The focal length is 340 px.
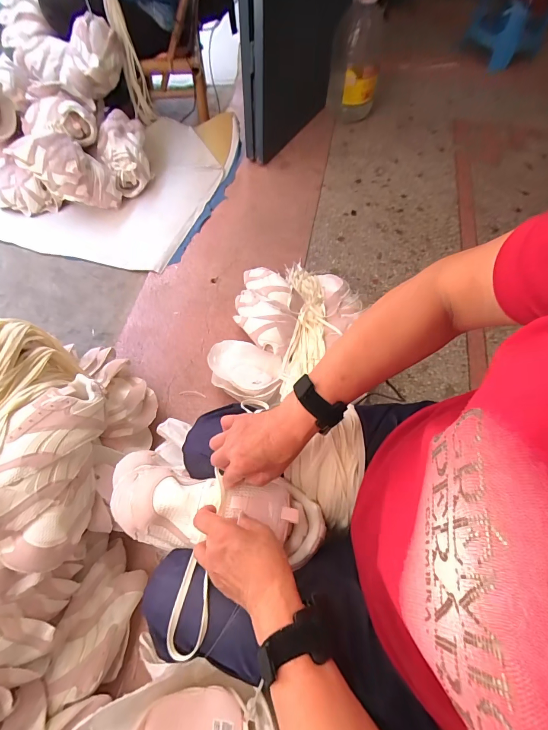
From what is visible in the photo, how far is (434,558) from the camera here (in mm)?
204

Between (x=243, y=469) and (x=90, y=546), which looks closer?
(x=243, y=469)

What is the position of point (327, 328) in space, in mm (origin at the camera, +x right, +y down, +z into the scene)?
(138, -93, 875)

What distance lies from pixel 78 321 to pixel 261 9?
1034 millimetres

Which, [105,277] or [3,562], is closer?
[3,562]

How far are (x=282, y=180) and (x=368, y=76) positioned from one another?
707mm

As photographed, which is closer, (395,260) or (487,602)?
(487,602)

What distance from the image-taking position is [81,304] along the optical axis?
1.109m

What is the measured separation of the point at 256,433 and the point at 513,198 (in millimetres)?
1582

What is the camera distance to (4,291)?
1131 millimetres

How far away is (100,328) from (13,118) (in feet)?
2.706

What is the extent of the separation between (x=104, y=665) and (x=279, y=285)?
2.917ft

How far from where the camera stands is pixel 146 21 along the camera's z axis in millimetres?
1192

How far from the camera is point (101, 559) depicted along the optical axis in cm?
70.4

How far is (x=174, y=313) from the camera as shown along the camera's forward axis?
41.76 inches

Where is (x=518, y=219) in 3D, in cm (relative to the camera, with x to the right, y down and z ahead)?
(98.0, -58.3, 136.7)

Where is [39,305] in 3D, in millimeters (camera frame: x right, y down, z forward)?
(-764, -193, 1109)

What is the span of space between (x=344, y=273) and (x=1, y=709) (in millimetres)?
1245

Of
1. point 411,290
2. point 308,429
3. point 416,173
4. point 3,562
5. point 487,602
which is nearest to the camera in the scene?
point 487,602

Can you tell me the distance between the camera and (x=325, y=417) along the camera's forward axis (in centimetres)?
34.9

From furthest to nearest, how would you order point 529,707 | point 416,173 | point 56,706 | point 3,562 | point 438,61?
point 438,61
point 416,173
point 56,706
point 3,562
point 529,707

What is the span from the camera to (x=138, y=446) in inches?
33.33

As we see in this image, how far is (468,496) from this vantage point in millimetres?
175
